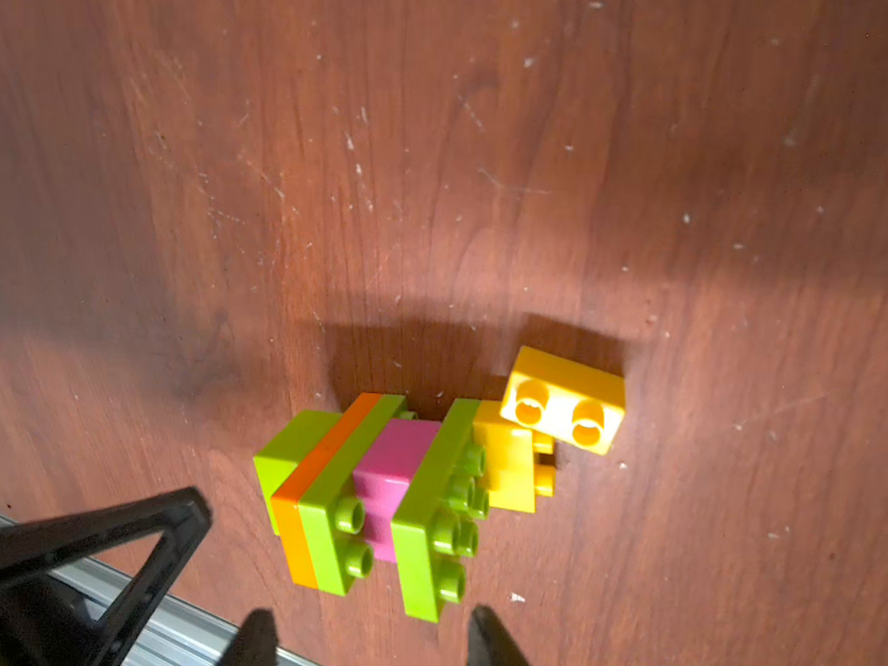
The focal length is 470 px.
**Question:** If the gripper was sweeping rightward in the camera view to line up with the yellow lego brick at (561, 397) and stopped now, which describes its error, overshot or stopped short?
**Answer:** stopped short

**Question:** Going straight to the yellow lego brick at (561, 397) from the pink brick at (385, 472), does the wrist move toward the image's left or right side?
**Answer:** right

